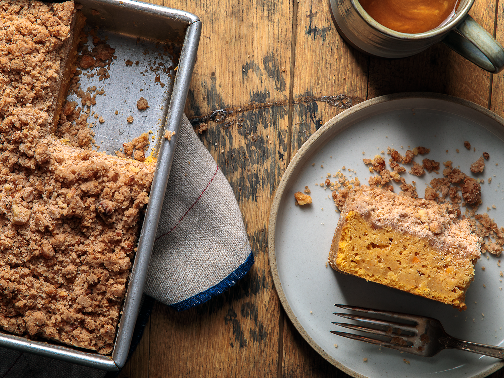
Input: How much distance lies between the yellow cake interior @ column 401, row 262 and the fork tines @ column 388, row 326, point to point? (in centimetres)
Output: It's about 4.0 centimeters.
Input: What is the Euclidean distance between the spot at pixel column 460, row 164 and the spot at pixel column 291, row 289? (in centimetres)
Output: Best guess: 12.7 centimeters.
Input: Depth reading at the fork tines @ column 388, row 326? (in centimetres)
Output: About 24.9 centimeters from the camera.
Input: camera to the spot at pixel column 291, row 289 distance pls
(in centimetres)
Output: Looks like 25.9 centimeters.
Input: Distance, the spot at pixel column 441, row 197 to the spot at pixel column 88, row 231? (in centimetres)
Output: My estimate is 20.5 centimeters.
